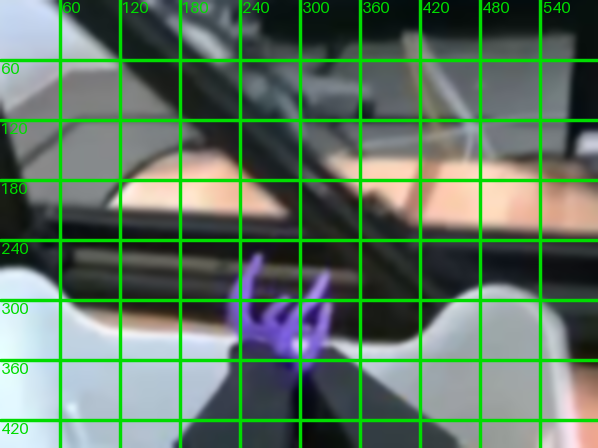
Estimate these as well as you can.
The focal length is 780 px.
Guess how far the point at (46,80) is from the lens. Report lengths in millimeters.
3382 mm
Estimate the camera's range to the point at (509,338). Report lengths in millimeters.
224 mm
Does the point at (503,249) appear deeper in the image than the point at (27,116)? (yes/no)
no
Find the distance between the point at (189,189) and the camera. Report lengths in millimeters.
490 mm
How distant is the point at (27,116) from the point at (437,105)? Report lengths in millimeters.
1663 mm
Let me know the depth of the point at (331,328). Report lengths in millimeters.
348 mm
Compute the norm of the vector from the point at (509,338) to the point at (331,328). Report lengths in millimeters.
133 mm
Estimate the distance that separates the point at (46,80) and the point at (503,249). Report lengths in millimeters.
3313 mm
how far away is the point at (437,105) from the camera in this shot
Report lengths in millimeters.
2579 mm
